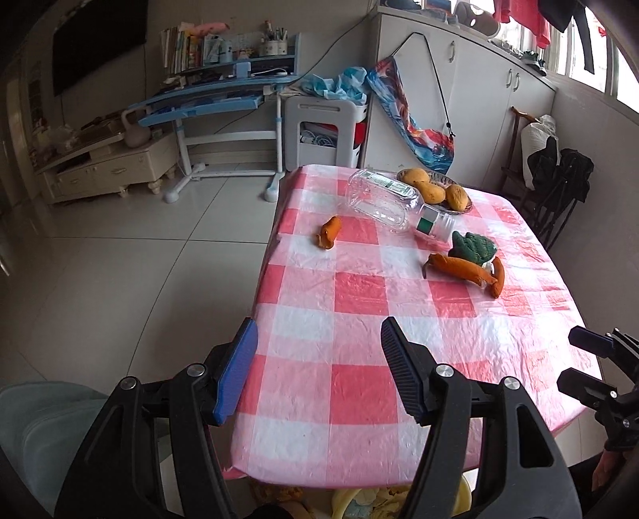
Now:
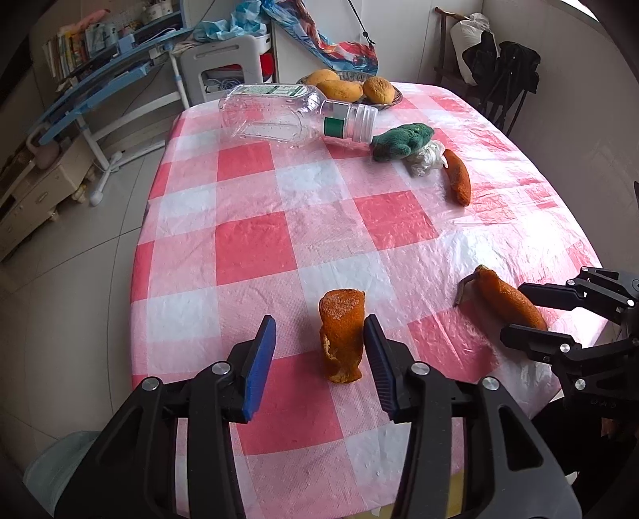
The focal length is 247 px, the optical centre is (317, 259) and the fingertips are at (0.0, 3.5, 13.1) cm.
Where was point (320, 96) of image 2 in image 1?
[420, 199]
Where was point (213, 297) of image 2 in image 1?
[331, 318]
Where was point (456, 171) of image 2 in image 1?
[497, 274]
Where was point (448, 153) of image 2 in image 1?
[496, 259]
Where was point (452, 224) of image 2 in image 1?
[486, 311]
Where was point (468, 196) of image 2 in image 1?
[500, 292]
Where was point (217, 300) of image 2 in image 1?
[333, 320]
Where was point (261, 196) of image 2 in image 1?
[369, 261]
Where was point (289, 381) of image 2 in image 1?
[373, 381]
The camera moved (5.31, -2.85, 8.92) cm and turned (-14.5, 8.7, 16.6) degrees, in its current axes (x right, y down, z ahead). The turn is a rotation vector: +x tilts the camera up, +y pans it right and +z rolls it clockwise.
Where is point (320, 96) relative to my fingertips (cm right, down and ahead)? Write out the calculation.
Same point in image 1: (420, 199)
Lens distortion: too large to triangulate
Estimated depth ≈ 20.1 cm
Right of the camera ≈ 0.3 cm
Down from the camera ≈ -15.8 cm
From the fingertips = (right, down, depth) - fingertips = (0.3, -15.8, 20.1) - (0.0, 3.5, 13.1) = (0.3, -19.3, 7.0) cm
Would the fingertips close on that exact spot? no
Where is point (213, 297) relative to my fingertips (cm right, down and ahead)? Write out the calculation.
Same point in image 1: (331, 318)
Lens distortion: too large to triangulate
Estimated depth ≈ 15.1 cm
Right of the camera ≈ -6.8 cm
Down from the camera ≈ 2.5 cm
From the fingertips = (right, down, depth) - fingertips = (-6.8, 2.5, 15.1) - (0.0, 3.5, 13.1) = (-6.8, -1.0, 2.0) cm
Would the fingertips close on that exact spot? no
